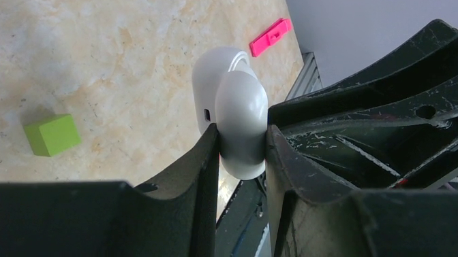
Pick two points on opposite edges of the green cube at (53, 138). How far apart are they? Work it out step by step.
Real size ≈ 2.7 cm
Edges: (46, 119), (59, 152)
Size in the image = √((59 − 46)² + (152 − 119)²) = 35 px
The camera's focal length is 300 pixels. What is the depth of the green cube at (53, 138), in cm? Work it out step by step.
Depth = focal length × real size ÷ size in the image = 300 × 2.7 ÷ 35 = 23.1 cm
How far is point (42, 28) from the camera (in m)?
0.239
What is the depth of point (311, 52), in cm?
77.6
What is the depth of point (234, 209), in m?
0.447
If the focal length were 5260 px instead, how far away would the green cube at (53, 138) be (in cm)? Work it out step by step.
Depth = focal length × real size ÷ size in the image = 5260 × 2.7 ÷ 35 = 405.8 cm
